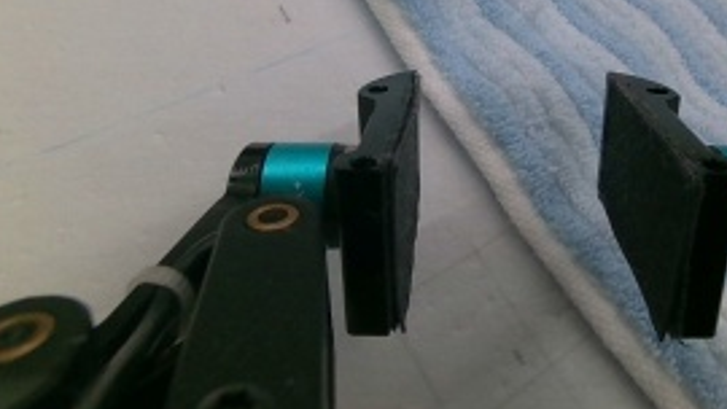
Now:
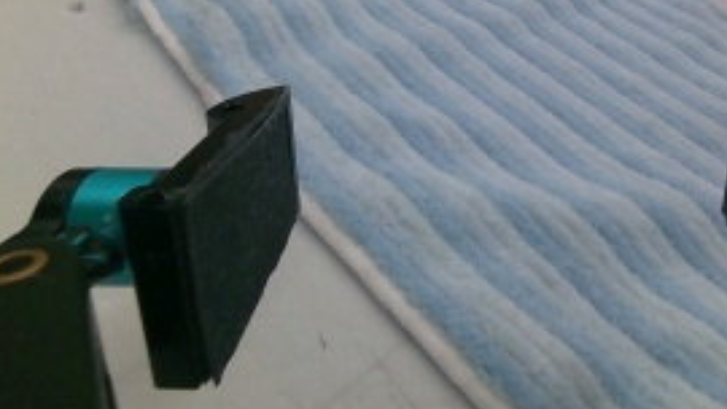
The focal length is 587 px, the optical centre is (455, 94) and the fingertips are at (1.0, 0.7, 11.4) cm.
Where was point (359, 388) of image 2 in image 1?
[449, 279]
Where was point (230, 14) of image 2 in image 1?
out of view
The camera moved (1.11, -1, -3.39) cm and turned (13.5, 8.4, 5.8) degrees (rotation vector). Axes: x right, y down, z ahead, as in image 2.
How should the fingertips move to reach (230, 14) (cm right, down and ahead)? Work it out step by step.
Same point in image 1: out of view, so can't triangulate
Depth by eye ≈ 23.0 cm
Right of the camera = (x - centre x) × depth / focal length = (230 - 455) × 23.0 / 587 = -8.8 cm
Down from the camera = (y - centre y) × depth / focal length = (14 - 94) × 23.0 / 587 = -3.1 cm
From the fingertips = (right, down, depth) - fingertips = (-8.8, -3.1, 23.0) - (1.0, 0.7, 11.4) = (-9.8, -3.8, 11.6) cm
Is that point where the fingertips would close? no
